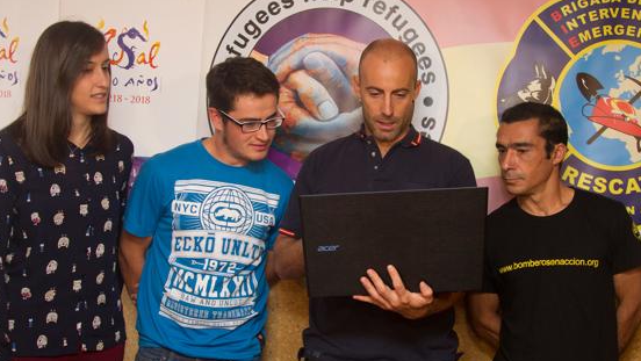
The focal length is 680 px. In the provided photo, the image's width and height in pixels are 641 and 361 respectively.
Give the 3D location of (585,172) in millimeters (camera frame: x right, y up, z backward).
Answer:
(863, 26, -2229)

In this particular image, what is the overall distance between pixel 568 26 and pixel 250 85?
1.07 meters

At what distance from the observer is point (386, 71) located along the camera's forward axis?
1.84m

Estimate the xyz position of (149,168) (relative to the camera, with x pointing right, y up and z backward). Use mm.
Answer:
(-503, 34, -2002)

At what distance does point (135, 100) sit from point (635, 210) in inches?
67.8

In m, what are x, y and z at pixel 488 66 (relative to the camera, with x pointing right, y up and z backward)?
(0.55, 0.38, -2.26)

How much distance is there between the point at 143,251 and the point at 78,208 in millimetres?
283

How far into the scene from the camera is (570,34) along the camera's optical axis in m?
2.23

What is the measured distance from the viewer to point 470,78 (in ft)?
7.43

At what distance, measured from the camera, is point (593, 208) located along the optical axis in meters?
1.99

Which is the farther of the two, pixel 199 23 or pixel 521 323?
pixel 199 23

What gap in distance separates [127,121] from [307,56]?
675 mm

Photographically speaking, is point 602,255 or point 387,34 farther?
point 387,34

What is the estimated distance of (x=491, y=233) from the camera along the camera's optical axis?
6.70 feet

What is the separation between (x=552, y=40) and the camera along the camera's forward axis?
2233mm

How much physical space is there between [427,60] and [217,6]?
2.44 feet

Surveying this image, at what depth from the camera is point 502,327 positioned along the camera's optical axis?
2.03 m

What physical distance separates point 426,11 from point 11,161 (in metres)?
1.36

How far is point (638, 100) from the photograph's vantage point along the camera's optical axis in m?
2.21

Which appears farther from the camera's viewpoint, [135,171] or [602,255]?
[135,171]

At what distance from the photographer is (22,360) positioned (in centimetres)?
183
